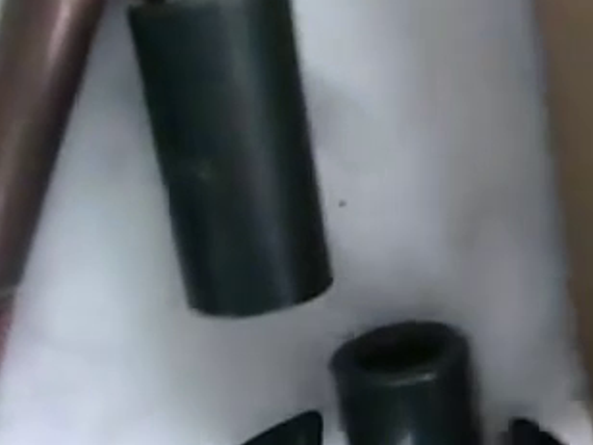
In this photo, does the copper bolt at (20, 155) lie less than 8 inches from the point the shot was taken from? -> yep
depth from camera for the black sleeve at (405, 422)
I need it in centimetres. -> Depth: 10.9 centimetres.
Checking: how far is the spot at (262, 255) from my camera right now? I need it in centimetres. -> That's 9.9 centimetres.
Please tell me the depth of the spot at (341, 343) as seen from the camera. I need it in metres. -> It's about 0.116 metres away.
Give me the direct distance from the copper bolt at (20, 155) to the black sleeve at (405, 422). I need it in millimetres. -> Best guess: 56 millimetres.
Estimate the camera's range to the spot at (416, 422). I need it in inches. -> 4.3 inches, roughly.
